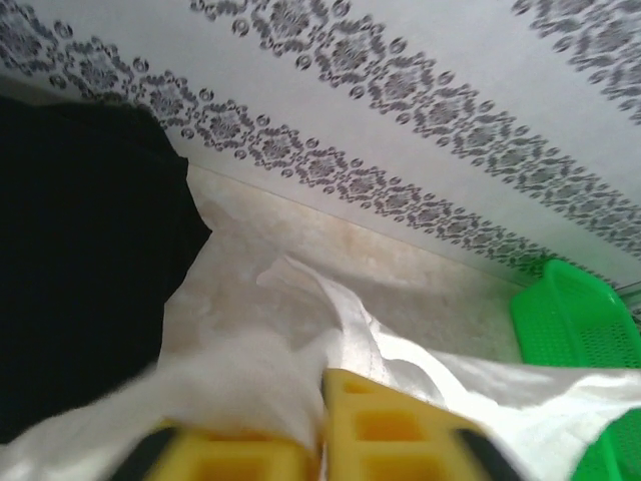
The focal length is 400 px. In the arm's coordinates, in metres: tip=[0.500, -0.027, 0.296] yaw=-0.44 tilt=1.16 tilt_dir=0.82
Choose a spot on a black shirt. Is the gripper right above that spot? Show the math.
Black shirt: at (81, 261)
Where the gripper would land: (97, 471)
Error right in the picture ≈ -0.059 m
Error up in the picture ≈ 0.120 m
Picture right, in the arm's axes = (cos(yaw), sin(yaw)) = (cos(-0.44), sin(-0.44)) = (0.905, -0.426)
Picture up, in the arm's axes = (-sin(yaw), cos(yaw)) = (0.426, 0.905)
Move = error right × picture right + error up × picture up = -0.059 × (0.905, -0.426) + 0.120 × (0.426, 0.905) = (-0.002, 0.134) m
New position = tip + move = (0.500, -0.027) + (-0.002, 0.134) = (0.498, 0.107) m
Distance to move = √((-0.002)² + 0.134²) = 0.134 m
Lined up (within 0.02 m)? 0.134 ≥ 0.02, so no
